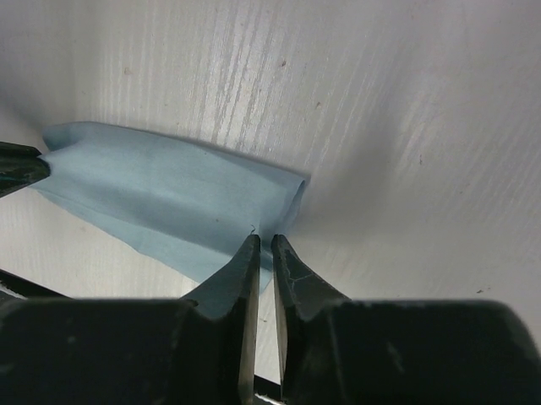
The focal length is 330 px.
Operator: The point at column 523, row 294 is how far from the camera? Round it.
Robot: 14 cm
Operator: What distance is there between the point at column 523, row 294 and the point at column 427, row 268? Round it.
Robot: 4 cm
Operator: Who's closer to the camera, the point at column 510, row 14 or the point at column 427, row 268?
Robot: the point at column 510, row 14
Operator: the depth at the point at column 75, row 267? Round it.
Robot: 20 cm
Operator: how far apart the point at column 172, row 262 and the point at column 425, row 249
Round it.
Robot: 13 cm
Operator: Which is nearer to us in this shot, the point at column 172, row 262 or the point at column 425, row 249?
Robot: the point at column 425, row 249
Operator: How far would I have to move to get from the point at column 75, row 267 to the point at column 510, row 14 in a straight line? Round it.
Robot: 24 cm
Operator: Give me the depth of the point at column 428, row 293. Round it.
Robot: 15 cm
